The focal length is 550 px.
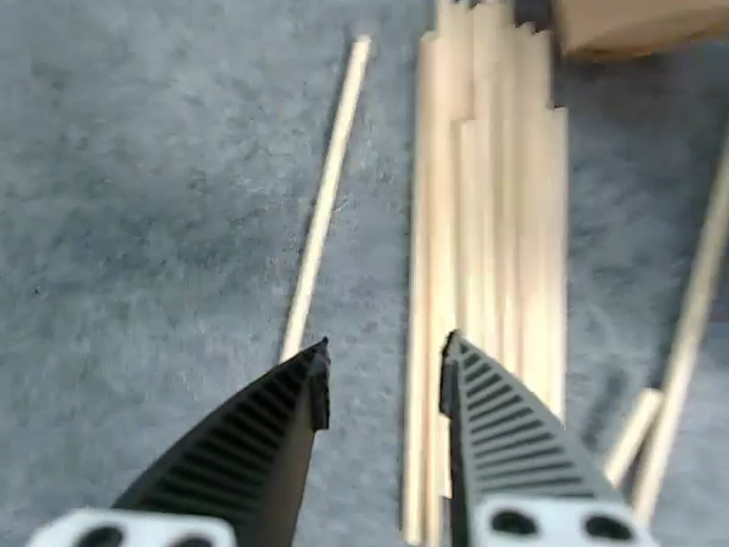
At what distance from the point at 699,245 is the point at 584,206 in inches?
1.58

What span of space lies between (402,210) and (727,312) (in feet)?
0.39

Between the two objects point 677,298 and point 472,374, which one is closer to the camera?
point 472,374

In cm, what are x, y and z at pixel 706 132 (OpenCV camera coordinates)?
(11.8, -4.8, 19.0)

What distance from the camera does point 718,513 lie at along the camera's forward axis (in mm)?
191

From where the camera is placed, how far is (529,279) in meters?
0.20

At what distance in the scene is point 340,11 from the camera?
0.21 m

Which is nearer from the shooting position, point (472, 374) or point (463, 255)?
point (472, 374)

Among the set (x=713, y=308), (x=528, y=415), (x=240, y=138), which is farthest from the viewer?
(x=240, y=138)

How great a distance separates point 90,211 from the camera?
23.2cm

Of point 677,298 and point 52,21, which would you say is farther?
point 52,21

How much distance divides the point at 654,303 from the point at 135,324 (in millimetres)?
201

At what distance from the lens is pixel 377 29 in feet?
0.69

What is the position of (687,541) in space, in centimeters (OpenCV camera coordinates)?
(11.4, 9.5, 19.3)

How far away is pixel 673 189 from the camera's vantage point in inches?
7.55

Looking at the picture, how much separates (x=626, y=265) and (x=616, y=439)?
0.205 ft

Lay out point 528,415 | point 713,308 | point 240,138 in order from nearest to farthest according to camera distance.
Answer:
point 528,415 < point 713,308 < point 240,138

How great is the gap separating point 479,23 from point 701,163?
0.09 m

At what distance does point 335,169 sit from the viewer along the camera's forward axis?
21.1 cm

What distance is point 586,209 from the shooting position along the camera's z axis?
0.20m

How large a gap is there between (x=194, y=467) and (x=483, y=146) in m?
0.15

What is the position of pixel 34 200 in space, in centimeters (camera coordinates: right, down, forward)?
(-14.2, -3.1, 23.7)

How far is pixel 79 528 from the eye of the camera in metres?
0.07
